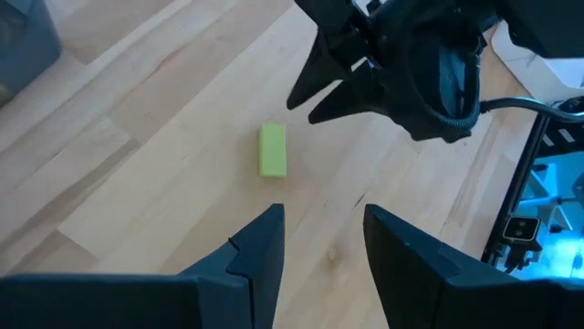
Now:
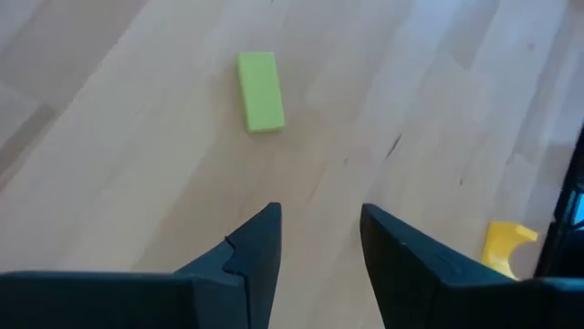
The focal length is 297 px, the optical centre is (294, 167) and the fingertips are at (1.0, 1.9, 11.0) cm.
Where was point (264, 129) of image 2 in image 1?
[272, 175]
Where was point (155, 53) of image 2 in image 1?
[206, 117]
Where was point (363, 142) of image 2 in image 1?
[338, 194]
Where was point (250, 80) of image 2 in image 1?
[266, 142]
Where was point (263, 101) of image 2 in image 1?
[273, 157]
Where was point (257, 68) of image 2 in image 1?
[273, 134]
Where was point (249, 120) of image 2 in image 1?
[262, 166]
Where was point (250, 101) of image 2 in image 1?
[264, 156]
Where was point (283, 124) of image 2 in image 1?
[285, 174]
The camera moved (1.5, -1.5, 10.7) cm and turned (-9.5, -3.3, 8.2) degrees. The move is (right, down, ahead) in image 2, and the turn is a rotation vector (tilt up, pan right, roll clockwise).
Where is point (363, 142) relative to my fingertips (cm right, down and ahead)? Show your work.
In image 1: (338, 194)
Lens distortion: small
Corrected for the turn = (338, 194) rotated by (9.5, 3.3, -8.2) degrees = (356, 137)
Disparity in x = 356 - 363 = -7 px, too small to triangulate
Estimated depth ~ 27.4 cm
Right of the camera = (x - centre x) * depth / focal length = (363 - 294) * 27.4 / 297 = 6.4 cm
Down from the camera = (y - centre y) * depth / focal length = (142 - 167) * 27.4 / 297 = -2.3 cm
Offset = (right, down, depth) - fingertips = (6.4, -2.3, 27.4) - (1.0, 1.9, 11.0) = (5.4, -4.2, 16.4) cm
Is that point where the fingertips would close? no
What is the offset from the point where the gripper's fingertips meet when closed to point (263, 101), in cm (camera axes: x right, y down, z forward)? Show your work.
In image 1: (273, 157)
Lens distortion: small
Corrected for the turn = (273, 157) rotated by (9.5, 3.3, -8.2) degrees = (285, 109)
Disparity in x = 285 - 263 = 22 px
Pixels from centre = 285 - 294 = -9 px
Depth = (focal length * move right - pixels from centre * move ahead) / disparity = (297 * 1.5 - (-9) * 10.7) / 22 = (445.5 - (-96.3)) / 22 = 541.8 / 22 = 24.6 cm
Right of the camera = (x - centre x) * depth / focal length = (263 - 294) * 24.6 / 297 = -2.6 cm
Down from the camera = (y - centre y) * depth / focal length = (101 - 167) * 24.6 / 297 = -5.5 cm
Offset = (right, down, depth) - fingertips = (-2.6, -5.5, 24.6) - (1.0, 1.9, 11.0) = (-3.6, -7.4, 13.6) cm
Is that point where the fingertips would close? no
